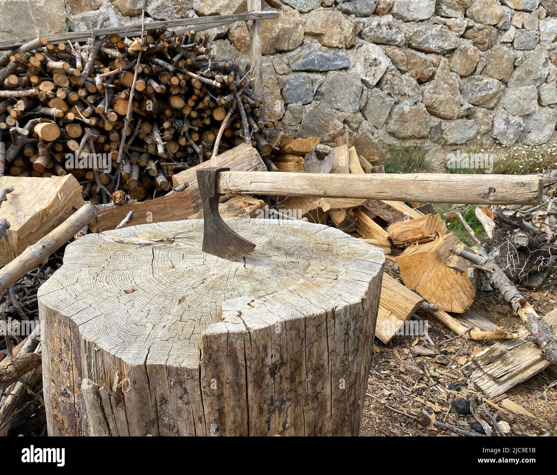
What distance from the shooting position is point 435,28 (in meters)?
5.04

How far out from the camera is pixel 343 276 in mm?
1568

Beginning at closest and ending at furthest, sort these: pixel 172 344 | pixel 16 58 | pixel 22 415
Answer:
1. pixel 172 344
2. pixel 22 415
3. pixel 16 58

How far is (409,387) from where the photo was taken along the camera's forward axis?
250cm

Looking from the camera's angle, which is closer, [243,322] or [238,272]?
[243,322]

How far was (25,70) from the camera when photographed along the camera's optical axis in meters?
3.35

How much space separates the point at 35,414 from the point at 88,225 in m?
1.32

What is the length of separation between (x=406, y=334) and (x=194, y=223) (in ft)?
5.64

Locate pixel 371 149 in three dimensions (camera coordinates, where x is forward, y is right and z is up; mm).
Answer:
(5223, 1186, 1118)

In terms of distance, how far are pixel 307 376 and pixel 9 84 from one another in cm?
340

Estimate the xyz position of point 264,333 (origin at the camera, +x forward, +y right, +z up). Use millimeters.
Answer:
(1220, -41, -284)

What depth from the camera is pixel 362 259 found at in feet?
5.67

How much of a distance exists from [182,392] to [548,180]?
12.3ft

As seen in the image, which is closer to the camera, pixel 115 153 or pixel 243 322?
pixel 243 322

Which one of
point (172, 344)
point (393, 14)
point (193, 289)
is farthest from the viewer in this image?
point (393, 14)

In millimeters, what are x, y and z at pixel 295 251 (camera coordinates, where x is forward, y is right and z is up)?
(1854, 78, -62)

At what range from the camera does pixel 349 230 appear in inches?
164

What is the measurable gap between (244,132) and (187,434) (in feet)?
10.1

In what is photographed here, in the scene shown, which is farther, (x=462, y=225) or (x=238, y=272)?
(x=462, y=225)

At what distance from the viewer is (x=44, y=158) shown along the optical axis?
10.8 feet

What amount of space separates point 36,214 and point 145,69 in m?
1.59

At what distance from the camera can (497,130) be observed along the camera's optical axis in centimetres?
569

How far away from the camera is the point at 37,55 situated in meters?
3.25
